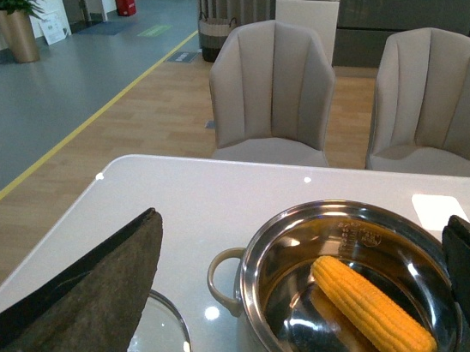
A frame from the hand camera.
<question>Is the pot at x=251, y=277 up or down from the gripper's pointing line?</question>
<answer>Down.</answer>
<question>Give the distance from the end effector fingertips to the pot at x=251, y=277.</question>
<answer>11.2 in.</answer>
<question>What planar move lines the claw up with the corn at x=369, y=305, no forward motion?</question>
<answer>4.1 in to the right and 10.7 in down.</answer>
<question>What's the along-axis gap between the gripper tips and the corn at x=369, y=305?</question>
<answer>6.6 in.</answer>
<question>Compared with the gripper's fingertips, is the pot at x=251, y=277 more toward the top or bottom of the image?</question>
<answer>Bottom.</answer>
